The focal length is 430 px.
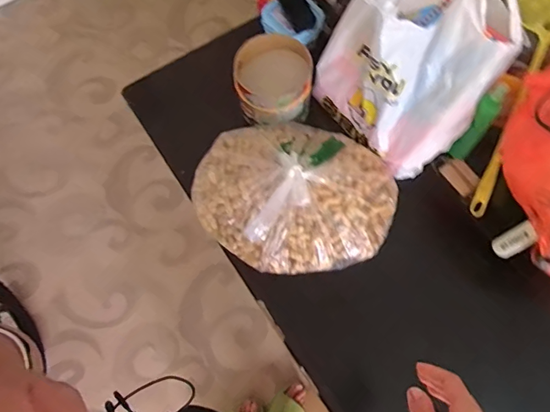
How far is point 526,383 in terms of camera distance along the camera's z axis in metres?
0.83

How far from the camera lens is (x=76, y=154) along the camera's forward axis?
1613 mm

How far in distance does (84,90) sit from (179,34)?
48.5cm

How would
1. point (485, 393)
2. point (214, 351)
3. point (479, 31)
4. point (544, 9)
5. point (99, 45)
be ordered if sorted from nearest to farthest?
point (479, 31) < point (544, 9) < point (485, 393) < point (214, 351) < point (99, 45)

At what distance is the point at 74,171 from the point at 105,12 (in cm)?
77.6

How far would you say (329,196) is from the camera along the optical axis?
776 millimetres

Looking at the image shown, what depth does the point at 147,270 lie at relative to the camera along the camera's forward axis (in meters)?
1.53

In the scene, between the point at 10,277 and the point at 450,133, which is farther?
the point at 10,277

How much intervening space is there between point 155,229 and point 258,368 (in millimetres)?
612

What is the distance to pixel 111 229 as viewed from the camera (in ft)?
5.17

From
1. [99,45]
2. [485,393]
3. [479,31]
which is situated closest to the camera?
[479,31]

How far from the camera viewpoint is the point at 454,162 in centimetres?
85.7

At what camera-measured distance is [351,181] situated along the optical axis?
2.617 ft

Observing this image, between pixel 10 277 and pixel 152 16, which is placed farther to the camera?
pixel 152 16

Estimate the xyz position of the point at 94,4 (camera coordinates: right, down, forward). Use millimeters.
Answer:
(-793, -885, 1903)

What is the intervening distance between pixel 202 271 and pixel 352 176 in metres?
0.86

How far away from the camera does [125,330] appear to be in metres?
1.45

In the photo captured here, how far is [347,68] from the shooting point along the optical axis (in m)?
0.83

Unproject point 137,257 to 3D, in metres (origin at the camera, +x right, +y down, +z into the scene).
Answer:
(-0.489, 0.185, 1.543)

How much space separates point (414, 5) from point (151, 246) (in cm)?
117.6

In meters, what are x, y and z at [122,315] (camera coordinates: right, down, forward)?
(-0.516, 0.372, 1.470)

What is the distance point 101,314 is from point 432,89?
1.26 meters

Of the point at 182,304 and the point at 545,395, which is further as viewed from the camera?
the point at 182,304
